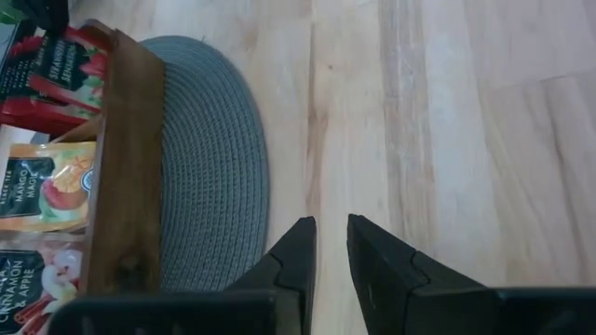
### in gripper-cam coordinates, is the wooden tray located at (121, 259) an up move or a down move?
In the gripper's camera frame, the direction toward the wooden tray is down.

### How far in front of the end effector tip, along its axis, is the wooden tray in m?
To be level with the wooden tray, the gripper must still advance 0.063 metres.

### How far is the wooden tray displaced sideways from the gripper fingers in m?
Measured left/right from the fingertips, the wooden tray sits 0.124 metres left.

